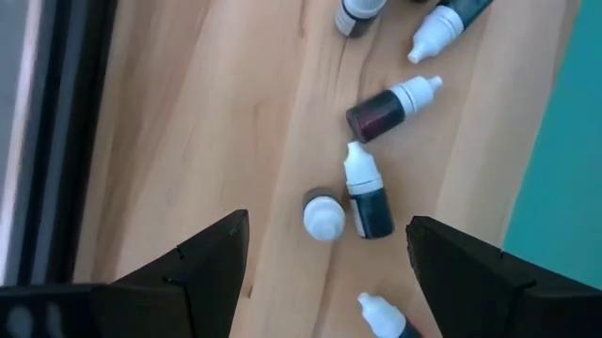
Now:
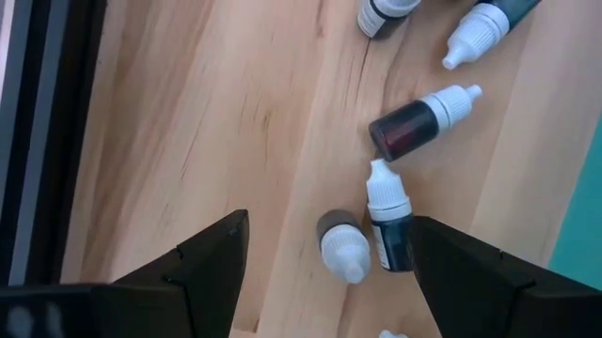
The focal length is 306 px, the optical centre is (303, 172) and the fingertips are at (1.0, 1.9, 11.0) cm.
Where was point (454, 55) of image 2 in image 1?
[417, 51]
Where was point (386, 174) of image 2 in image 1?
[360, 154]
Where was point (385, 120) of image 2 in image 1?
[359, 108]
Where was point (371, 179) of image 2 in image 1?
[347, 159]
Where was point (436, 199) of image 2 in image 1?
[406, 176]
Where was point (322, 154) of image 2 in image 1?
[305, 138]
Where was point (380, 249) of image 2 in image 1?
[356, 219]
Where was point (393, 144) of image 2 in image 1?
[366, 128]
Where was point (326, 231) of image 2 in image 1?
[308, 203]
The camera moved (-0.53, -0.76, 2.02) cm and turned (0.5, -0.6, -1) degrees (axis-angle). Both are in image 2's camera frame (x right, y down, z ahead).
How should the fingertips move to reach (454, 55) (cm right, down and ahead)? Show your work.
Match in image 1: (417, 51)
Lens distortion: small
Without the rotation = (417, 51) rotated by (-0.5, 0.6, 1) degrees = (422, 56)
Shift in x = 422 − 454 = -32 px
Pixels from centre = 422 − 303 = 119 px
Depth = (focal length × move right − pixels from centre × move ahead) / shift = (306 × (-0.53) − 119 × 2.02) / (-32) = (-162.18 − 240.38) / (-32) = -402.56 / (-32) = 12.6 cm
Right of the camera = (x − centre x) × depth / focal length = (454 − 303) × 12.6 / 306 = 6.2 cm
Down from the camera = (y − centre y) × depth / focal length = (55 − 172) × 12.6 / 306 = -4.8 cm
From the fingertips = (right, down, depth) − fingertips = (6.2, -4.8, 12.6) − (1.0, 1.9, 11.0) = (5.2, -6.7, 1.6) cm
If I closed now, would that point be between the fingertips? no
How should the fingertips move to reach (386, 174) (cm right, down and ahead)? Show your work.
Match in image 1: (360, 154)
Lens distortion: small
Without the rotation = (360, 154) rotated by (-0.5, 0.6, 1) degrees = (364, 158)
Shift in x = 364 − 386 = -22 px
Pixels from centre = 364 − 303 = 61 px
Depth = (focal length × move right − pixels from centre × move ahead) / shift = (306 × (-0.53) − 61 × 2.02) / (-22) = (-162.18 − 123.22) / (-22) = -285.4 / (-22) = 13.0 cm
Right of the camera = (x − centre x) × depth / focal length = (386 − 303) × 13.0 / 306 = 3.5 cm
Down from the camera = (y − centre y) × depth / focal length = (174 − 172) × 13.0 / 306 = 0.1 cm
From the fingertips = (right, down, depth) − fingertips = (3.5, 0.1, 13.0) − (1.0, 1.9, 11.0) = (2.5, -1.8, 2.0) cm
If I closed now, would that point be between the fingertips? no
